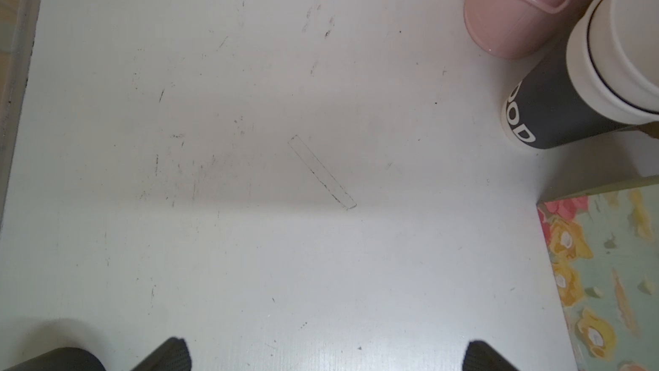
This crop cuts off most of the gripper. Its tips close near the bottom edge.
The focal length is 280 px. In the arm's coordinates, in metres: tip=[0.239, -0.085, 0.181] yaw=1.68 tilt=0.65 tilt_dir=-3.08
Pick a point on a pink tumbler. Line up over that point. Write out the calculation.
Pink tumbler: at (506, 17)
Going straight down, the gripper lands at: (320, 288)
Offset right in the picture ≈ 0.166 m
Offset up in the picture ≈ 0.224 m
Picture right, in the arm's axes = (cos(yaw), sin(yaw)) = (cos(1.68), sin(1.68)) = (-0.109, 0.994)
Picture up, in the arm's axes = (-sin(yaw), cos(yaw)) = (-0.994, -0.109)
Move = offset right · picture right + offset up · picture up = 0.166 · (-0.109, 0.994) + 0.224 · (-0.994, -0.109) = (-0.241, 0.141) m
Goal = tip + move = (0.239, -0.085) + (-0.241, 0.141) = (-0.002, 0.056) m
Distance to move = √((-0.241)² + 0.141²) = 0.279 m
Lined up before moving (within 0.02 m)? 0.279 ≥ 0.02, so no
